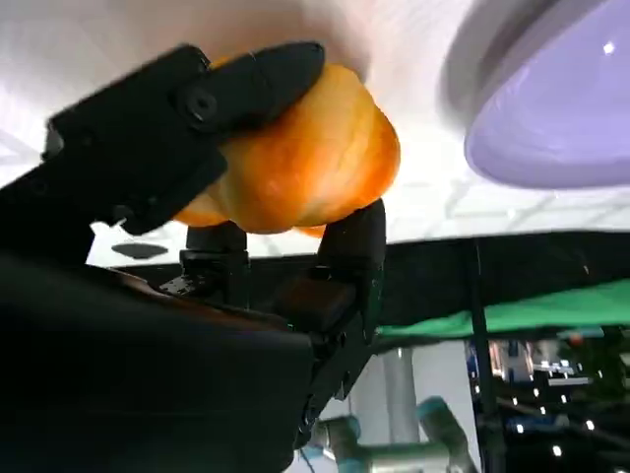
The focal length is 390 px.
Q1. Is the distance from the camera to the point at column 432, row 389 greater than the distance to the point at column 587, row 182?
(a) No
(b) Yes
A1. (b) Yes

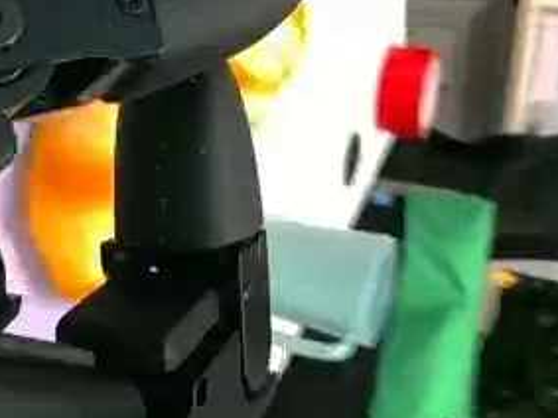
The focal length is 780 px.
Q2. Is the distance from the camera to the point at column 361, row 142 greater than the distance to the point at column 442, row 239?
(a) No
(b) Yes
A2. (a) No

